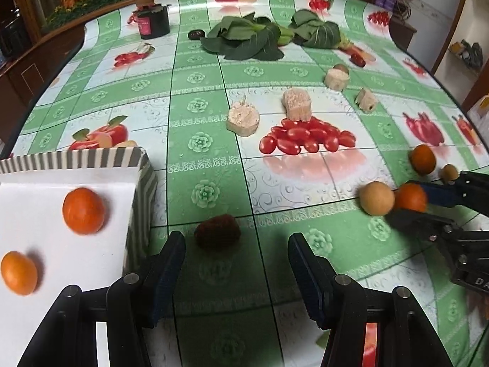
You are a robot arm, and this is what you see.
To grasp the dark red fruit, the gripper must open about 3 centimeters.
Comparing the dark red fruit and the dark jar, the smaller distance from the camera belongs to the dark red fruit.
